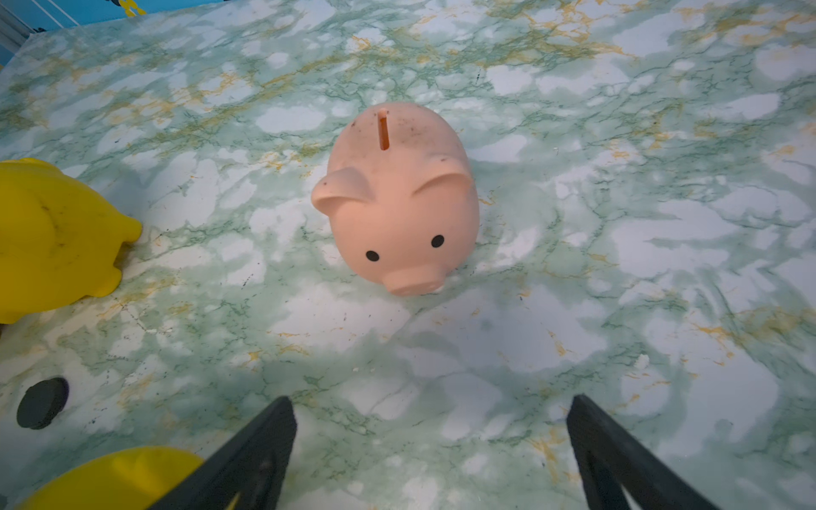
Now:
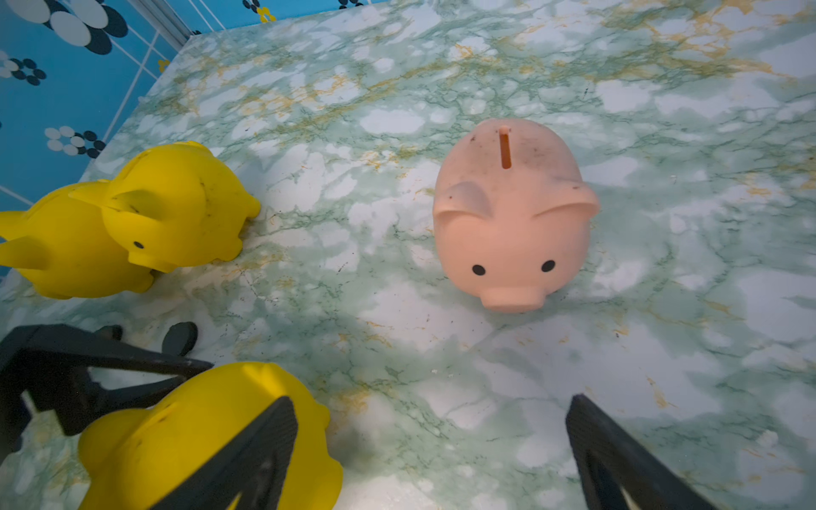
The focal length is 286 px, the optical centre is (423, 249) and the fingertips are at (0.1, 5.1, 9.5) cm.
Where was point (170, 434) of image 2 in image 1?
out of view
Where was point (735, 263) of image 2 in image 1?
[608, 217]
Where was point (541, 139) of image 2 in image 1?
[418, 119]
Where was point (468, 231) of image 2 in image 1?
[354, 218]
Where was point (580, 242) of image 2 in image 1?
[464, 214]
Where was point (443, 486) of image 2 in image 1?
[373, 483]
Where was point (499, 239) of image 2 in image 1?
[385, 222]
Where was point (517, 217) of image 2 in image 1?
[399, 196]
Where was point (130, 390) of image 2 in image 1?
out of view
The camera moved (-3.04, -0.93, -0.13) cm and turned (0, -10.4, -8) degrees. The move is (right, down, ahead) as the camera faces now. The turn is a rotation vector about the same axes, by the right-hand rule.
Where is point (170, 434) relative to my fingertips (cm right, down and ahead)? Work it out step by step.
Same point in image 1: out of view, so can't triangulate
Depth ≈ 13.8 cm
Right of the camera ≈ -12.3 cm
Down from the camera ≈ 8.4 cm
From the fingertips = (right, down, depth) − fingertips = (-12.3, 8.4, 13.8) − (0.1, 5.1, 9.5) = (-12.4, 3.3, 4.3) cm
Between the fingers? no
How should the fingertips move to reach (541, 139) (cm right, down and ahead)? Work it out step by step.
Same point in image 1: (418, 119)
Lens distortion: small
With the camera's turn undone = (418, 119) rotated by (0, 10.4, 8) degrees = (489, 121)
Shift in x = 489 − 541 = -52 px
Pixels from centre = 489 − 423 = 66 px
Depth = (focal length × move right − pixels from centre × move ahead) / shift = (286 × (-3.04) − 66 × (-0.13)) / (-52) = (-869.44 − (-8.58)) / (-52) = -860.86 / (-52) = 16.6 cm
Right of the camera ≈ 6.8 cm
Down from the camera ≈ -5.9 cm
From the fingertips = (right, down, depth) − fingertips = (6.8, -5.9, 16.6) − (0.1, 5.1, 9.5) = (6.7, -11.0, 7.1) cm
Between the fingers? no
